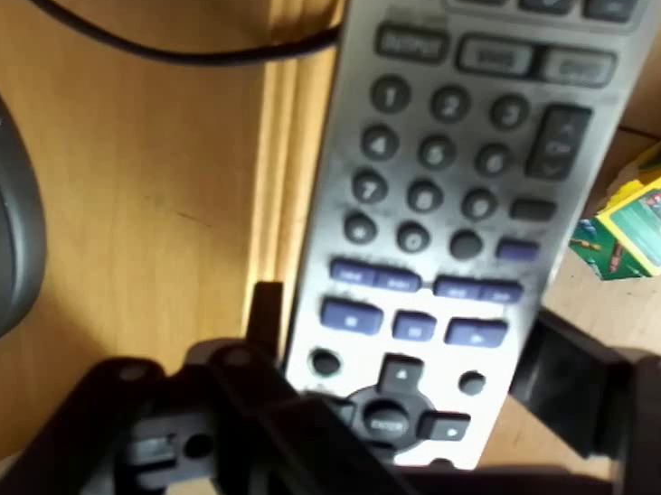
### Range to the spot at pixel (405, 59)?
Roughly 11.7 centimetres.

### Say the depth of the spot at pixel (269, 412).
9.9 centimetres, roughly.

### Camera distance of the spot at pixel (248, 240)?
The depth is 22.5 centimetres.

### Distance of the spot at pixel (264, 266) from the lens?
23.4 centimetres, roughly.

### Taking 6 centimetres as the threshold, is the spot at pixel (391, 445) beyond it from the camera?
Yes.

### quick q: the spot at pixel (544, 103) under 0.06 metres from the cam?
No.

